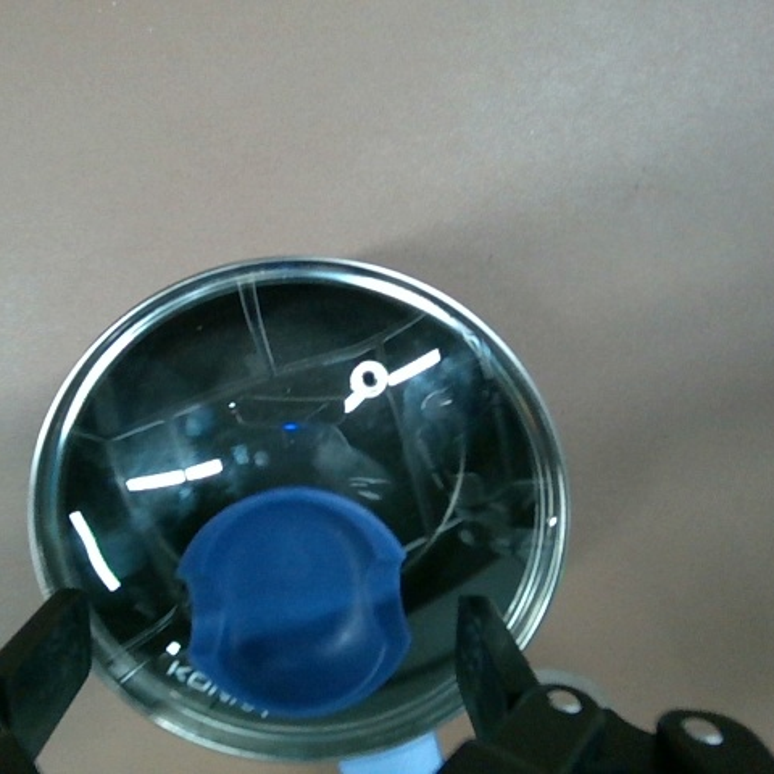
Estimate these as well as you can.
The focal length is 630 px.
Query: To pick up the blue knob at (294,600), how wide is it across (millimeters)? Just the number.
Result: 52
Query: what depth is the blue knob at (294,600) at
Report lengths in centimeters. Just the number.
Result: 15.3
